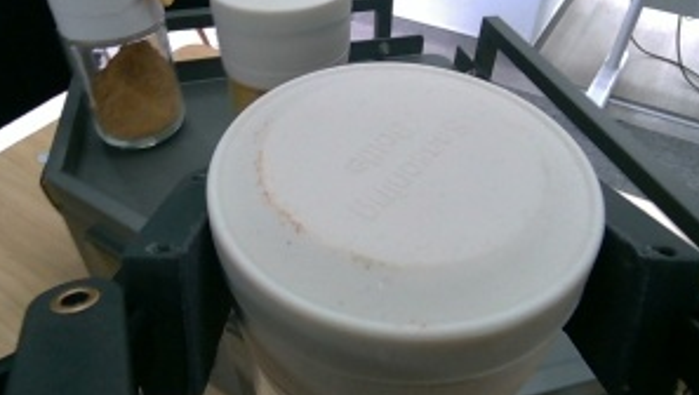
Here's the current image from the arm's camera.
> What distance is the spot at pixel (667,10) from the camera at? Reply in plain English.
The estimated depth of the spot at pixel (667,10) from the camera is 170.6cm.
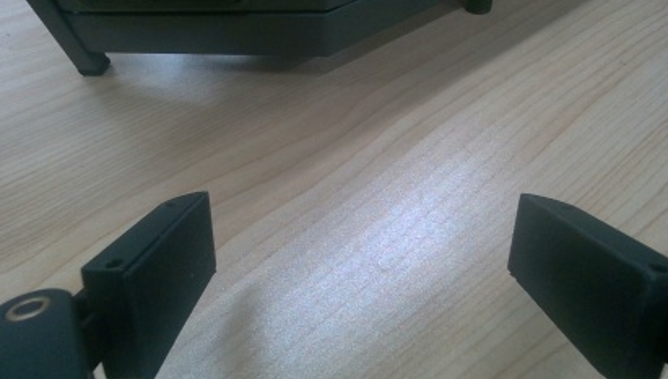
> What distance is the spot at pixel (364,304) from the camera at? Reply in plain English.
The estimated depth of the spot at pixel (364,304) from the camera is 7.8cm.
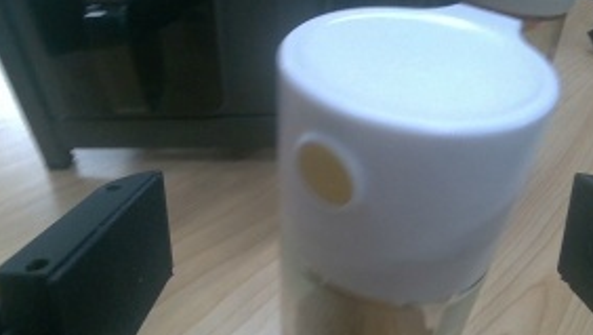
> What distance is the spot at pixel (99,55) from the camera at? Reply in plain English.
The estimated depth of the spot at pixel (99,55) from the camera is 21.3cm.
